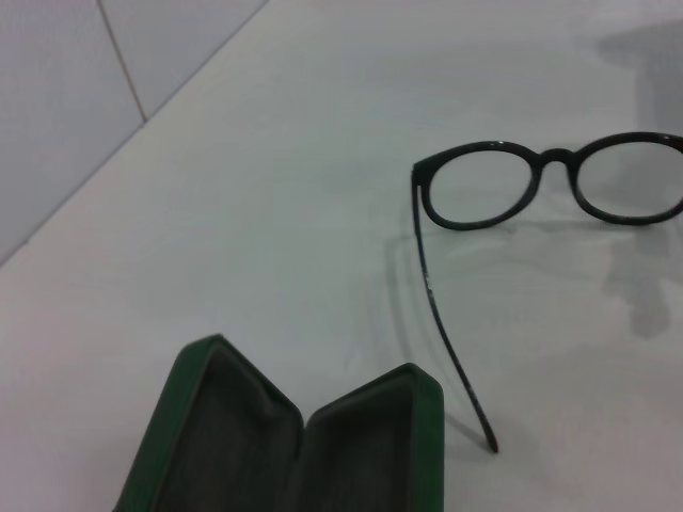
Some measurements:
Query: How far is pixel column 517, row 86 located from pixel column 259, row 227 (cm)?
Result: approx. 21.8 centimetres
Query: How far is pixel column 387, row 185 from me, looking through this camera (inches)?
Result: approx. 15.9 inches
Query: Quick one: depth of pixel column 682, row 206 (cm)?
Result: approx. 33.2 centimetres
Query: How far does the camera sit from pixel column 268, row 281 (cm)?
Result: approx. 35.6 centimetres
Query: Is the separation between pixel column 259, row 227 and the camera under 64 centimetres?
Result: yes
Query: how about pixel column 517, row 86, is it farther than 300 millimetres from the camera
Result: yes
